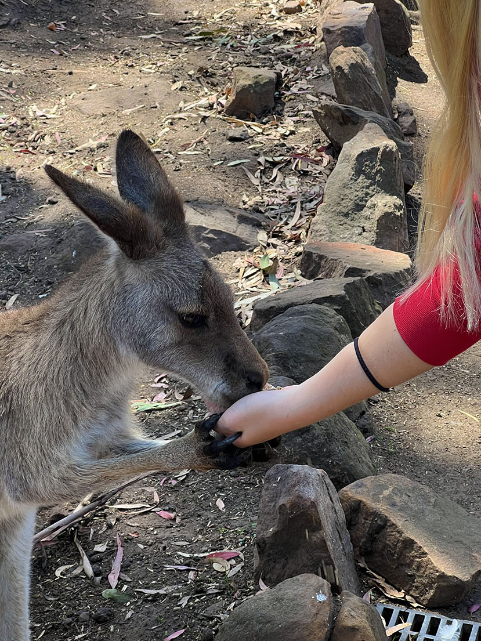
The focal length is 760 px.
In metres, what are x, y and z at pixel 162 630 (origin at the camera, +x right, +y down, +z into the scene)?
(-0.26, 1.02, 2.49)

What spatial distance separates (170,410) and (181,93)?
11.5ft

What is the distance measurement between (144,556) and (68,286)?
1.07m

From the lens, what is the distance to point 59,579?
287cm

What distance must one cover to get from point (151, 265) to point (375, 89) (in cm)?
346

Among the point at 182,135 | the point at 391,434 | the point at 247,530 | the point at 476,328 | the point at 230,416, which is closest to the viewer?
the point at 476,328

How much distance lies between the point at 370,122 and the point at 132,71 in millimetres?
2697

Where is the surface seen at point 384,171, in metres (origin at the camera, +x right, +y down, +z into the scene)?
(0.83, -0.85, 4.40)

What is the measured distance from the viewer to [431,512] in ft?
8.51

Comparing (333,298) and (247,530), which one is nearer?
(247,530)

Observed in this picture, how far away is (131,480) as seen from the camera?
3.18 m

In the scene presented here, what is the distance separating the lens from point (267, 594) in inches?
84.6

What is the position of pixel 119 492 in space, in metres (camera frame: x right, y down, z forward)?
(-0.50, 0.72, 3.18)

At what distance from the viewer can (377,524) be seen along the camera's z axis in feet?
8.27

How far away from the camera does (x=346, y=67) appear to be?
5200 mm

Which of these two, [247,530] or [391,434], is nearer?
[247,530]

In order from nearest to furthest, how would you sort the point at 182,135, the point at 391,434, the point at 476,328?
the point at 476,328 → the point at 391,434 → the point at 182,135

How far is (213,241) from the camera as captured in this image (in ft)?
14.7

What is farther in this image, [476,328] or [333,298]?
[333,298]

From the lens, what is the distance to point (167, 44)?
7195mm

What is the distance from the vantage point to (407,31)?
6.78 meters

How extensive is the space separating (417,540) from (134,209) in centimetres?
138

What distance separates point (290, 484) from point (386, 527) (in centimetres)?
37
